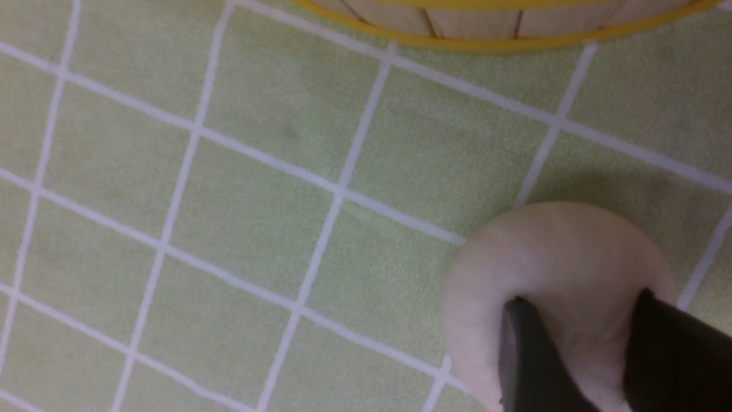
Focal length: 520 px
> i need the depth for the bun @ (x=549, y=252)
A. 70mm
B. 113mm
B. 113mm
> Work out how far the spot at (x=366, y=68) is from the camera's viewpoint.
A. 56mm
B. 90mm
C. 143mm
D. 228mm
C. 143mm
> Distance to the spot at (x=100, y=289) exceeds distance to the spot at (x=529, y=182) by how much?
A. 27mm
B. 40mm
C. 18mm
B. 40mm
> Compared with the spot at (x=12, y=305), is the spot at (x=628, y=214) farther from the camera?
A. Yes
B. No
B. No
